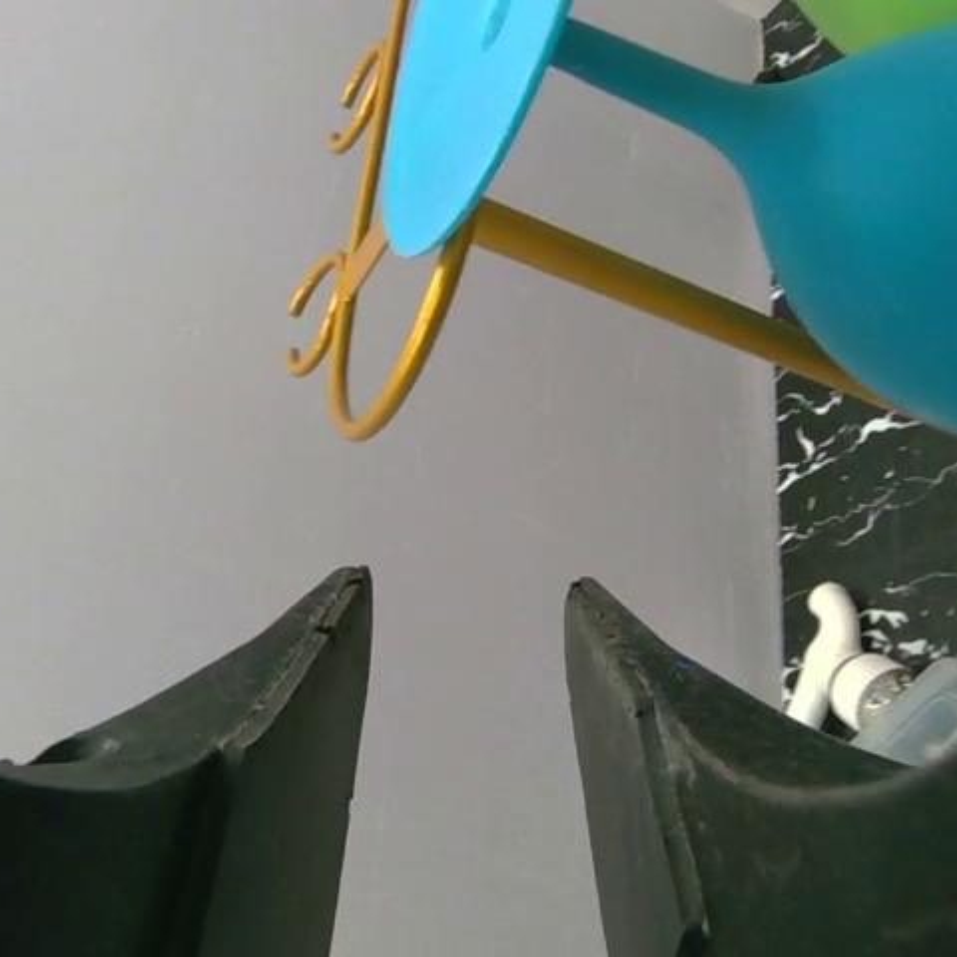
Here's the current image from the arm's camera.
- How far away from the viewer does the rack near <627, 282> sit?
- I'd estimate 19.2 cm.
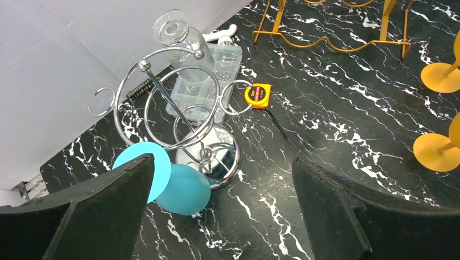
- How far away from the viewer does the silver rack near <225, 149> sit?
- I'd estimate 50.5 cm.
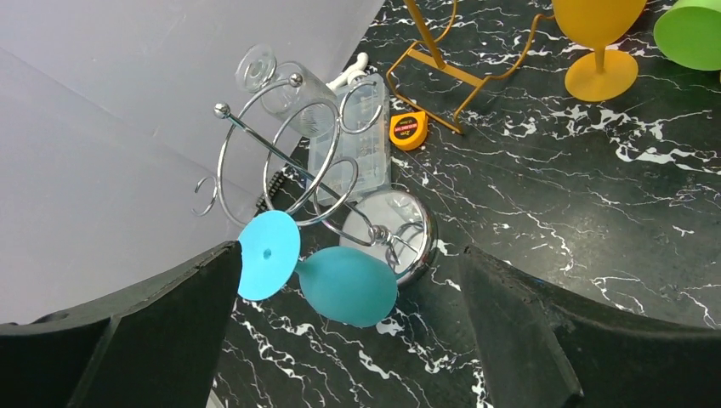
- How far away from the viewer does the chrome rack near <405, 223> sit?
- I'd estimate 50.3 cm.
